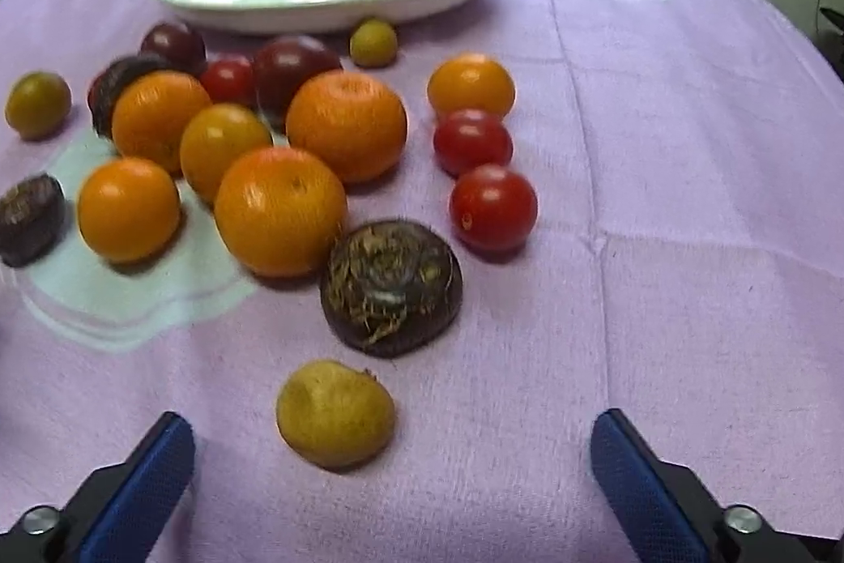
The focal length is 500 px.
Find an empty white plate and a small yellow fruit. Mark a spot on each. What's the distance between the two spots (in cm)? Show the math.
Empty white plate: pixel (327, 20), depth ~ 23.6 cm
Small yellow fruit: pixel (335, 413), depth ~ 11.2 cm
Difference across the image ~ 16.7 cm
Depth difference = 23.6 - 11.2 = 12.4 cm
Straight-line distance = sqrt(difference across the image**2 + depth difference**2) = sqrt(16.7**2 + 12.4**2) = 20.8 cm
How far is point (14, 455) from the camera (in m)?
0.12
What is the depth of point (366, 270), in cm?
14.0
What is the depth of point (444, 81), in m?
0.20
